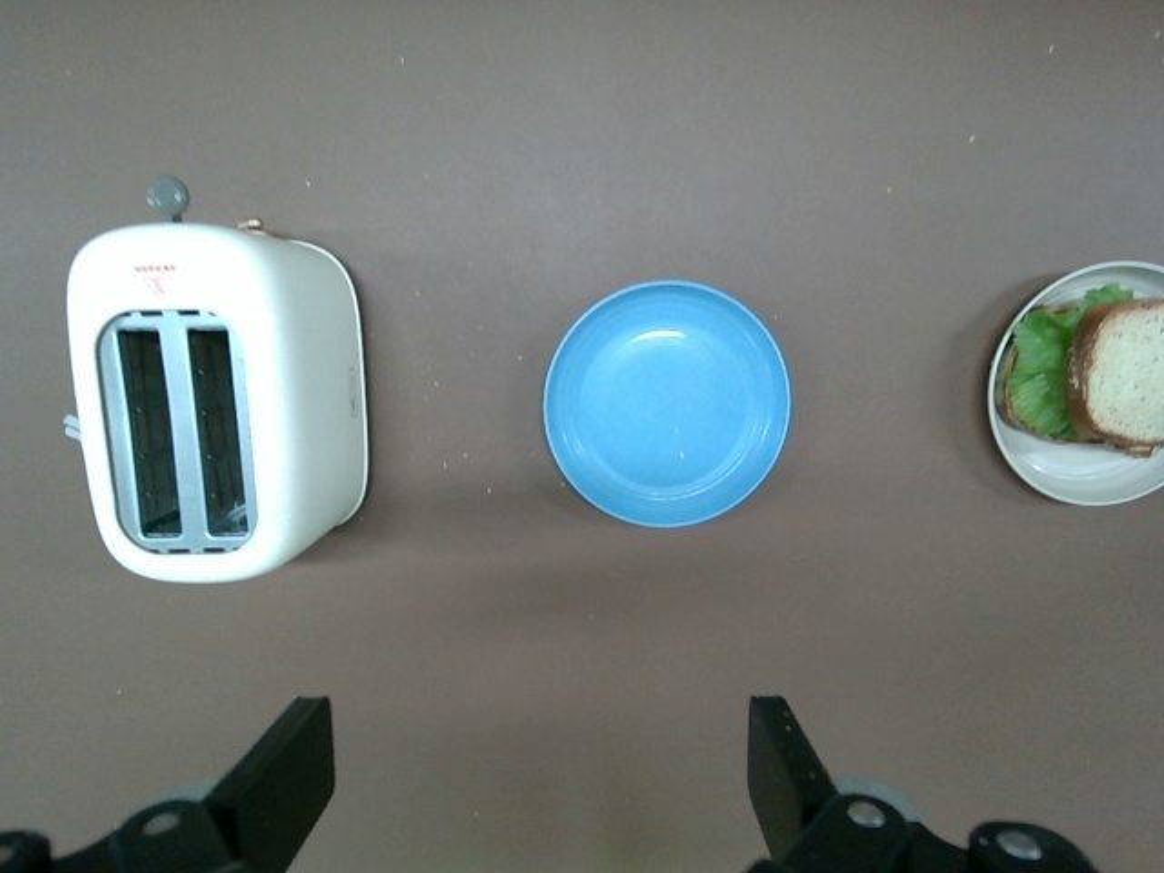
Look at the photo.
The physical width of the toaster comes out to 189 millimetres.
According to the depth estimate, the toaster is 434 millimetres from the camera.
